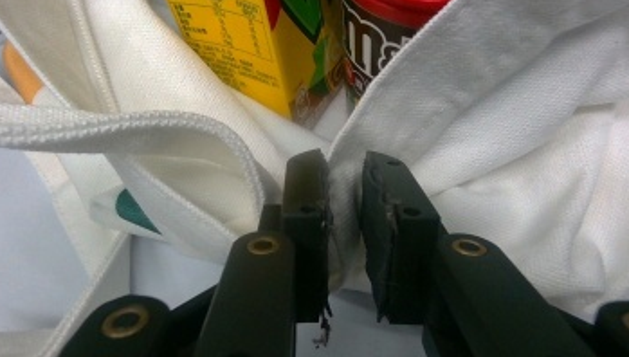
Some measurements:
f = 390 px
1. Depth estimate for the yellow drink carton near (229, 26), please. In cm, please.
12.1 cm.
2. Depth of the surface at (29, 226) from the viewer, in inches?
5.9 in.
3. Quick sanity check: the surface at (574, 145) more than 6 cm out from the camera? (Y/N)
Y.
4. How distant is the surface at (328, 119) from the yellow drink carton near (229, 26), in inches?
2.3 in.
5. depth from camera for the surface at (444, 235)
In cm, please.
7.3 cm.
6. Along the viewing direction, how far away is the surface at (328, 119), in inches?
6.4 in.
